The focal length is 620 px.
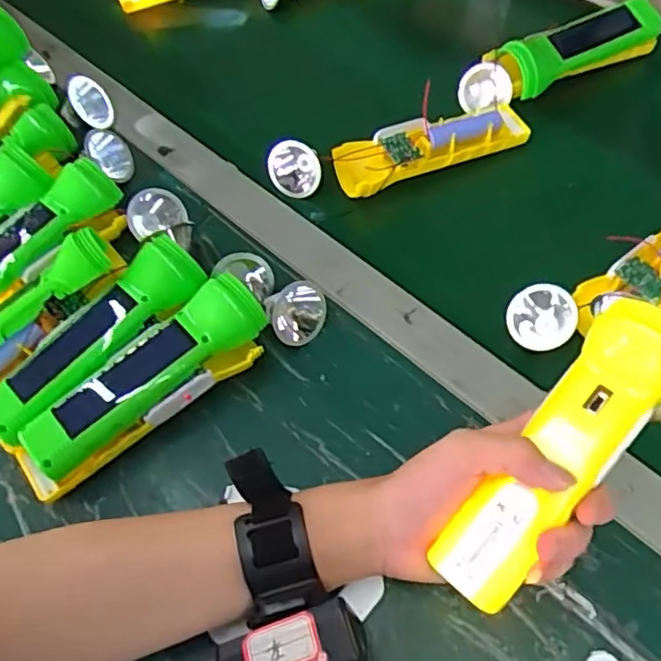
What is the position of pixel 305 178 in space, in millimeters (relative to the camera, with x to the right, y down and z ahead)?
(-20, -126, 524)

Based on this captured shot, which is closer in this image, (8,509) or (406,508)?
(406,508)

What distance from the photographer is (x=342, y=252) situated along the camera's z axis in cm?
46.9

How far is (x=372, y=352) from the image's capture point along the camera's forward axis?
425 mm

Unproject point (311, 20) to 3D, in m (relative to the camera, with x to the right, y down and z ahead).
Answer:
(-0.021, -0.338, 0.697)

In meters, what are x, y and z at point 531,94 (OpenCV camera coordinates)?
(0.172, -0.201, 0.535)

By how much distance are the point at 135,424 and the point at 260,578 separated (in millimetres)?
134

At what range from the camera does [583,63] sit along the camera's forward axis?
54.7 centimetres

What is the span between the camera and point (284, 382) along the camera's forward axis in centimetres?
41.8

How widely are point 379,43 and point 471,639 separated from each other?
0.640 metres

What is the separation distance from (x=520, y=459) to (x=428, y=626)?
0.124 meters

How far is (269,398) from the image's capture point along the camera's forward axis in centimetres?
41.5

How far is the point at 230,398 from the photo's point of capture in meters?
0.418

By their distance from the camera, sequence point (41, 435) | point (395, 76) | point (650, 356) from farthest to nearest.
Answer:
point (395, 76)
point (41, 435)
point (650, 356)

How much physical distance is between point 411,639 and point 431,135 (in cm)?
36.7

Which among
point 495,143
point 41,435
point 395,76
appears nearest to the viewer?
point 41,435

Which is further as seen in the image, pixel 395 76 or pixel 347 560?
pixel 395 76

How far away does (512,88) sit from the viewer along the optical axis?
54.4cm

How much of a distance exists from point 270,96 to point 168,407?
53.0 centimetres

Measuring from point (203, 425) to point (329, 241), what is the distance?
169mm

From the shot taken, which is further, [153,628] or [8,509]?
[8,509]

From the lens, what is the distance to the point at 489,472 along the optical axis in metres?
0.287

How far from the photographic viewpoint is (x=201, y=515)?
32.7 cm
